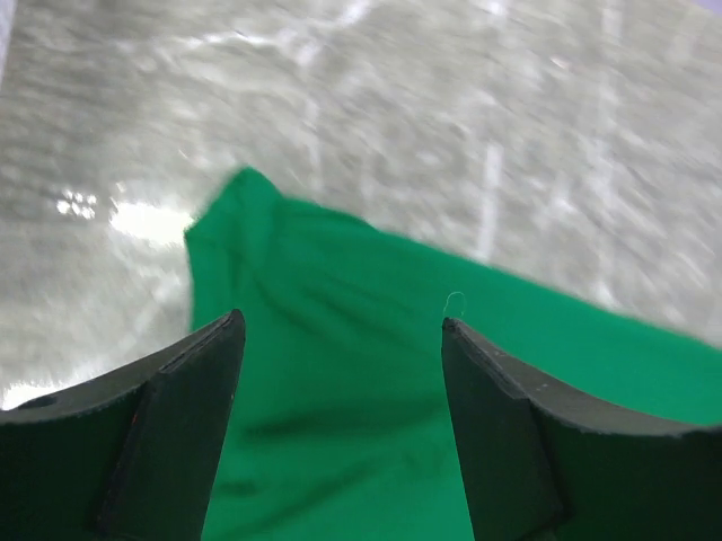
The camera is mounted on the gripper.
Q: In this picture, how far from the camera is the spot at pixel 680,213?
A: About 36.3 centimetres.
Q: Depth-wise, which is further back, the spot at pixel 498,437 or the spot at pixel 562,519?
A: The spot at pixel 498,437.
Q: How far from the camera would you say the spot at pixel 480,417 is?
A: About 10.3 centimetres.
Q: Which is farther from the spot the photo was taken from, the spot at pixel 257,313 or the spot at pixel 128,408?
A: The spot at pixel 257,313.
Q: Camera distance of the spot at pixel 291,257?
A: About 26.6 centimetres.
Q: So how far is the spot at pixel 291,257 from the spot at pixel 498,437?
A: About 19.4 centimetres.
